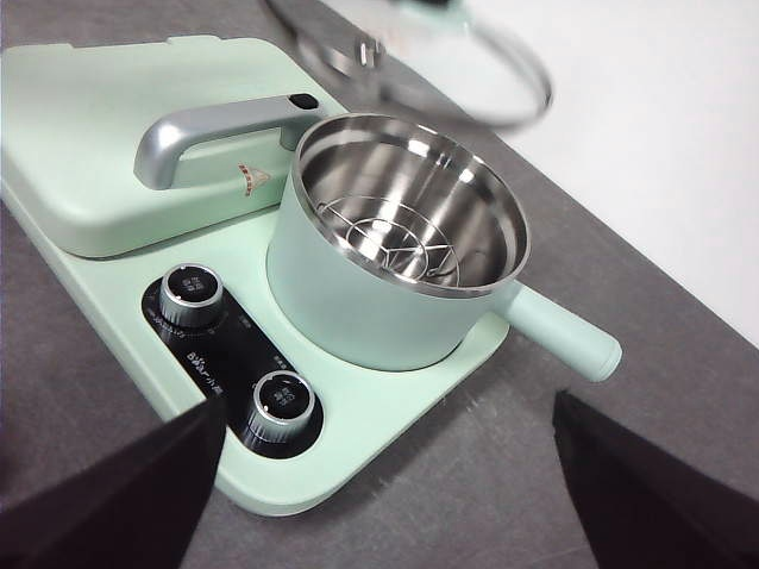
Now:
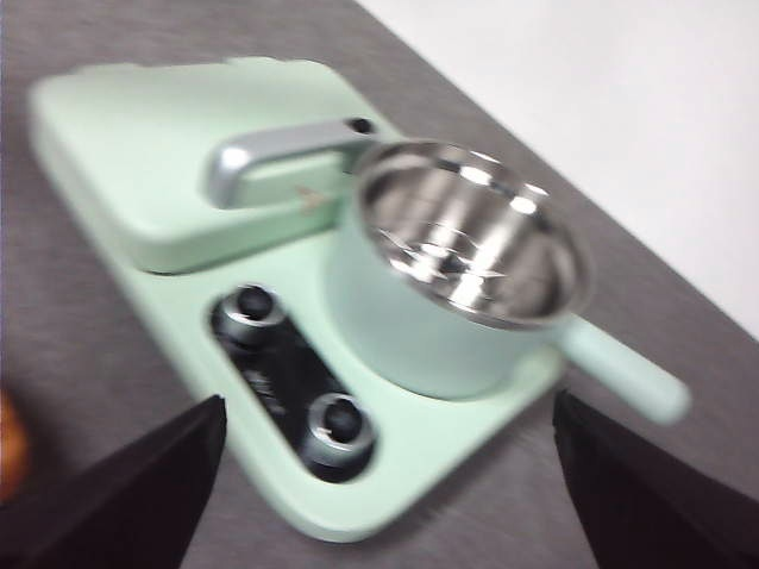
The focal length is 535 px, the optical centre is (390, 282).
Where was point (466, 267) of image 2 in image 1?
[411, 240]
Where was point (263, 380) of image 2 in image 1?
[205, 362]
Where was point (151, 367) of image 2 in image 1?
[92, 354]
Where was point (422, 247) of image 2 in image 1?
[368, 222]
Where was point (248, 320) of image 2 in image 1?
[187, 302]
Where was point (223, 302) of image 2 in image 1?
[160, 285]
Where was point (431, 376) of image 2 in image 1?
[376, 350]
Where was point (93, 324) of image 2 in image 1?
[29, 313]
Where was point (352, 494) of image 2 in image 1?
[297, 469]
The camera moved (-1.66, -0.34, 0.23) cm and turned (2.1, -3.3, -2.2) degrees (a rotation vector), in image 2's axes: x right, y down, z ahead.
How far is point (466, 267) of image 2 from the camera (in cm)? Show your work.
Same point in image 1: (411, 240)
Lens distortion: small
Corrected for the turn = (411, 240) rotated by (-2.1, 3.3, 2.2) degrees = (443, 261)
Parallax in x = 443 − 466 = -23 px
Pixels from centre = 443 − 390 = 53 px
Depth = (focal length × move right − pixels from centre × move ahead) / parallax = (535 × (-1.66) − 53 × 0.23) / (-23) = (-888.1 − 12.19) / (-23) = -900.29 / (-23) = 39.1 cm
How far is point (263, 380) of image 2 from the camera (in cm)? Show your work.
Same point in image 1: (205, 362)
Lens distortion: small
Corrected for the turn = (205, 362) rotated by (-2.1, 3.3, 2.2) degrees = (235, 374)
Parallax in x = 235 − 263 = -28 px
Pixels from centre = 235 − 390 = -155 px
Depth = (focal length × move right − pixels from centre × move ahead) / parallax = (535 × (-1.66) − (-155) × 0.23) / (-28) = (-888.1 − (-35.65)) / (-28) = -852.45 / (-28) = 30.4 cm
